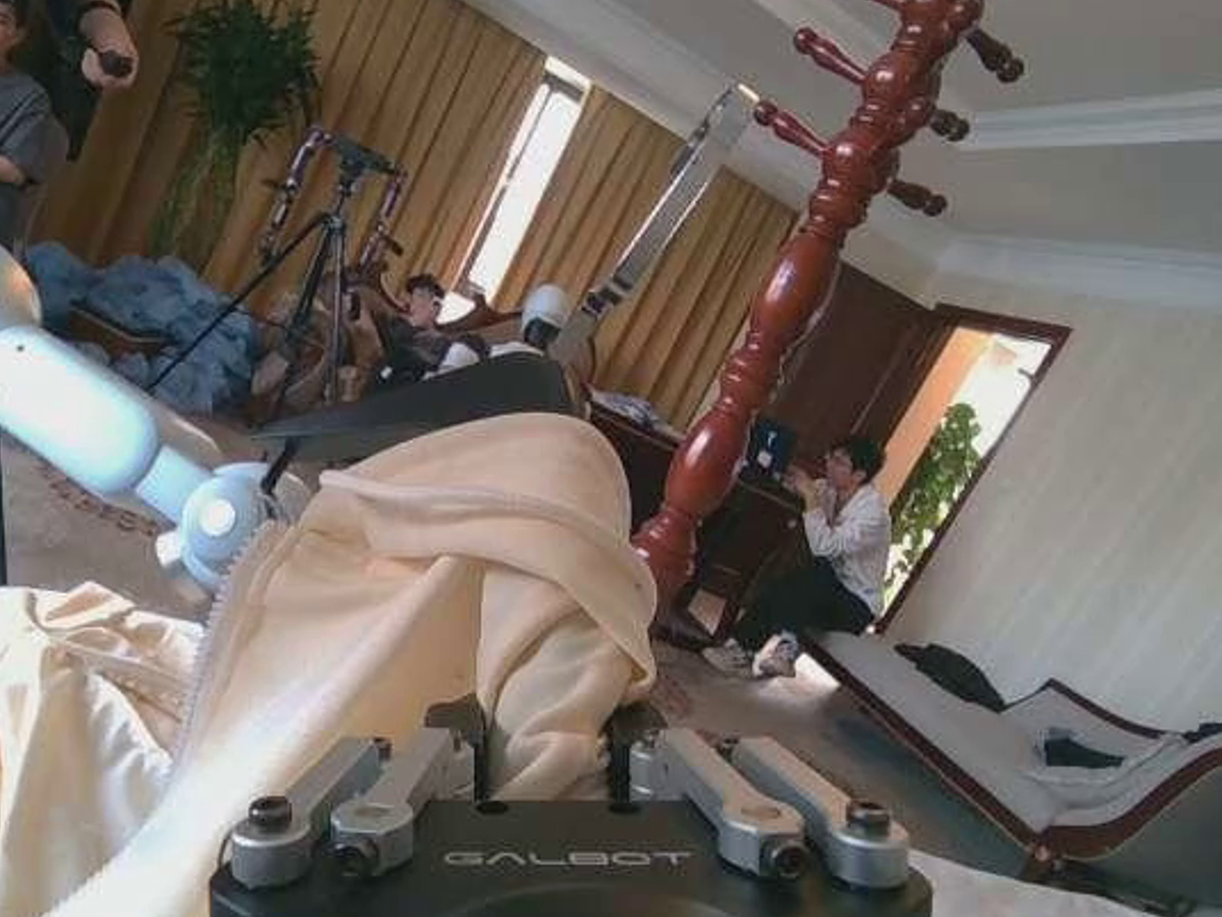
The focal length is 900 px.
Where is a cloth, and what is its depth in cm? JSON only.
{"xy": [846, 534], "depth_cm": 388.2}
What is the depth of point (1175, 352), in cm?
380.7
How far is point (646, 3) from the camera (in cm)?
407.4
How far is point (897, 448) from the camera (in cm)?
524.7
